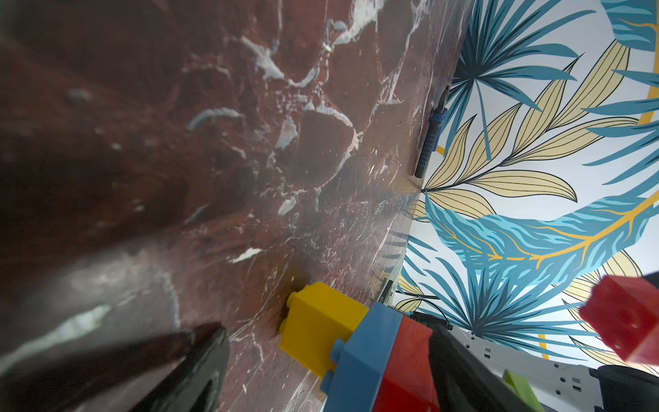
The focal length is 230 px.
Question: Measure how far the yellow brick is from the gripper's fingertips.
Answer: 0.030 m

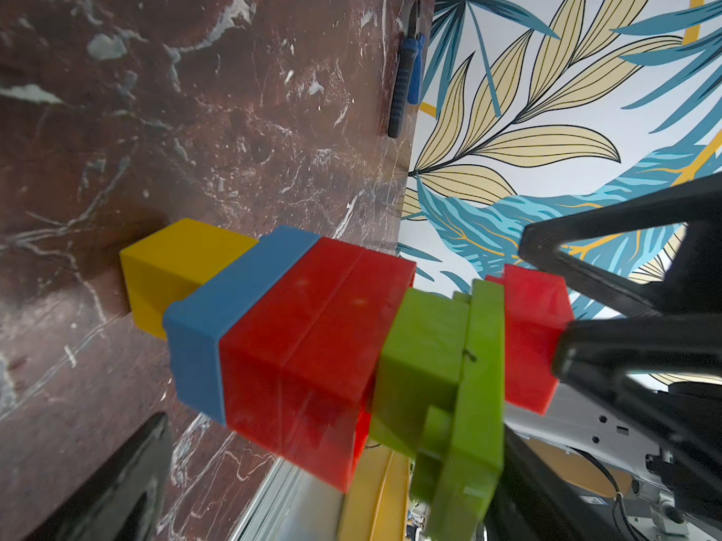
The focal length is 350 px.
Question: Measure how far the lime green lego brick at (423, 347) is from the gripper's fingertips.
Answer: 0.034 m

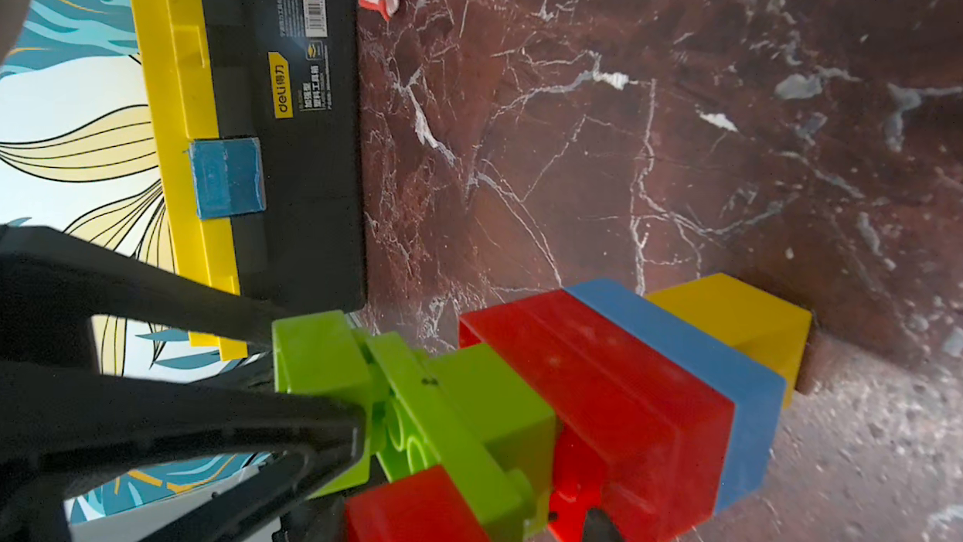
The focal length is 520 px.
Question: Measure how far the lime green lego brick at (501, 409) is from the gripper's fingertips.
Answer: 0.026 m

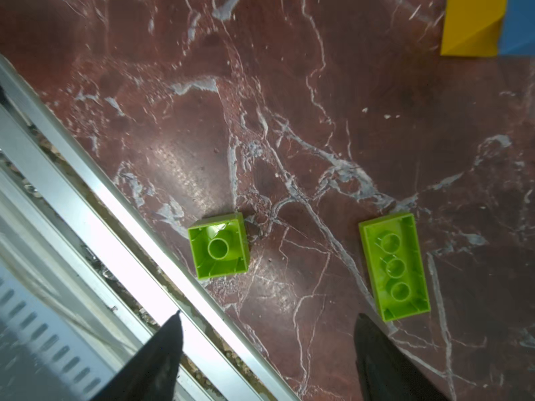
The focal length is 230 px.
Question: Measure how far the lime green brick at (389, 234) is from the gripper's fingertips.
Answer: 0.097 m

